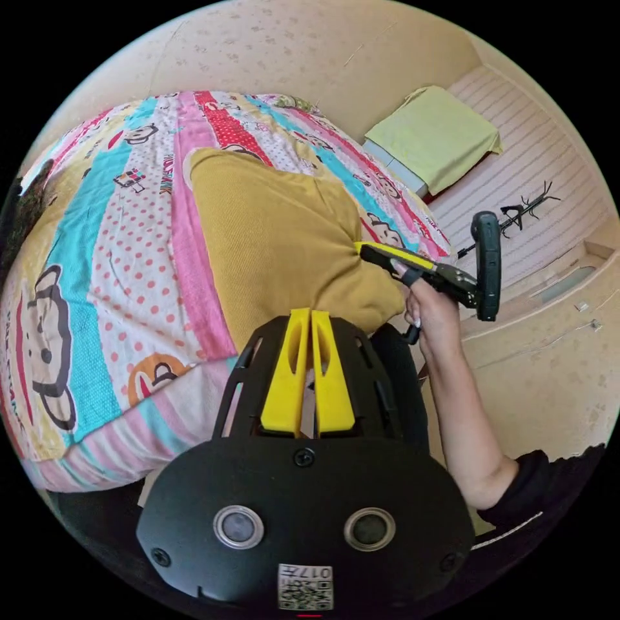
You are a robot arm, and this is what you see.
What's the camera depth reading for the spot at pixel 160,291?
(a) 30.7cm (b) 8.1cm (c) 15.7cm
c
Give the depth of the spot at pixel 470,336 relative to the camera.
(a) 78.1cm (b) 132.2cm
b
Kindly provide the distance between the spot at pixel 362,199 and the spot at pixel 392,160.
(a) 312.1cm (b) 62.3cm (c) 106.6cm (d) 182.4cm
d
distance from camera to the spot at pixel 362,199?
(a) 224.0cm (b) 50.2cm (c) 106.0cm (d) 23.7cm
b
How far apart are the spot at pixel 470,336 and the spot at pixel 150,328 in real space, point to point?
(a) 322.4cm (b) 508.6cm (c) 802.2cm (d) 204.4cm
d
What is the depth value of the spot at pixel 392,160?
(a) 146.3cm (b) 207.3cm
a
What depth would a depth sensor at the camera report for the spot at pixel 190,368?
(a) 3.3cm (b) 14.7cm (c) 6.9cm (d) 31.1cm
b
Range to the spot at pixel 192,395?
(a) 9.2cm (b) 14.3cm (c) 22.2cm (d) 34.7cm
b
